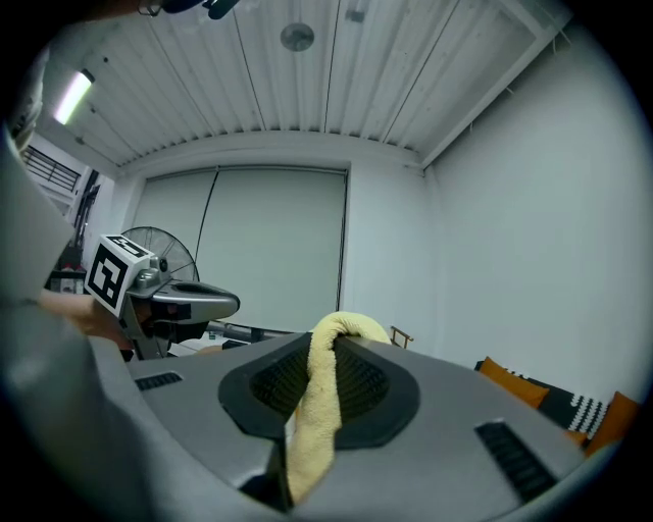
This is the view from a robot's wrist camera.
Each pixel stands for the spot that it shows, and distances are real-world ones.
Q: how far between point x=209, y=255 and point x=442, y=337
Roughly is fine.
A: About 2.9 metres.
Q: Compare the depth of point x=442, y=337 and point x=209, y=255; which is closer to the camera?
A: Point x=442, y=337.
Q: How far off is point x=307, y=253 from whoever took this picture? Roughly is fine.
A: About 1.7 metres.
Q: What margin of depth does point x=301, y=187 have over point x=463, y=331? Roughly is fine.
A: About 0.7 metres.
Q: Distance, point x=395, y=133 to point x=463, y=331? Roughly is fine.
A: About 2.3 metres.
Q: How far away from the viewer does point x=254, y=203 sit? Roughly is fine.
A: About 1.8 metres.
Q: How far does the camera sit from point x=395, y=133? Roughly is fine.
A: About 1.5 metres.
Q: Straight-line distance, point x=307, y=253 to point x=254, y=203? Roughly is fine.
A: About 0.9 metres.
